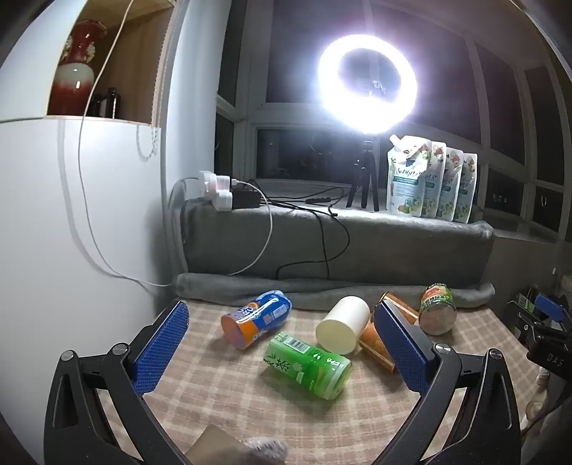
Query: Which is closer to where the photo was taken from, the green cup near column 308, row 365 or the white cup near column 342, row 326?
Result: green cup
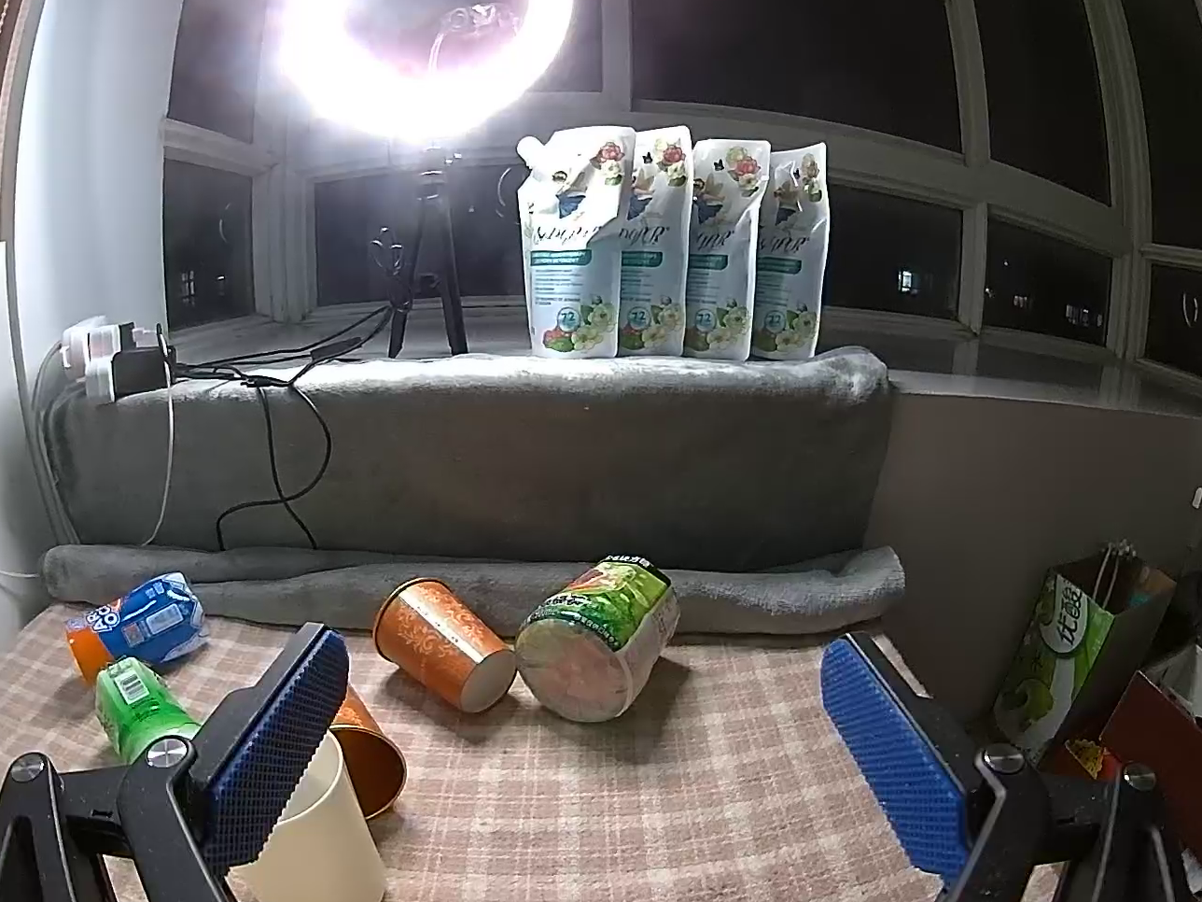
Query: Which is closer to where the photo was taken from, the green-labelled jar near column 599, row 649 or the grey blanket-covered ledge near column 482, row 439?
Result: green-labelled jar
